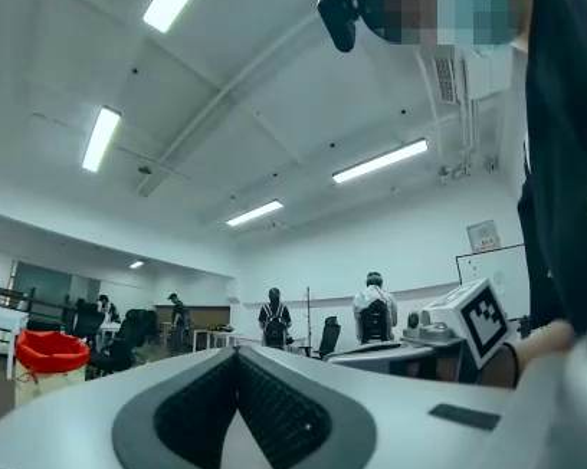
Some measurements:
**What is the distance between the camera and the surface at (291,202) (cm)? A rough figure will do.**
430 centimeters

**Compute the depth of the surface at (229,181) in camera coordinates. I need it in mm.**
3798 millimeters

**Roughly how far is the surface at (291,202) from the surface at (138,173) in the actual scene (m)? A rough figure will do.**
2.94 meters

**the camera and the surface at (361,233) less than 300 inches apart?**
Yes

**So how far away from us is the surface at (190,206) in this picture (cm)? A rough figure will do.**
426 centimeters

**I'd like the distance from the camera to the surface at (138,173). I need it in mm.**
3129 millimeters

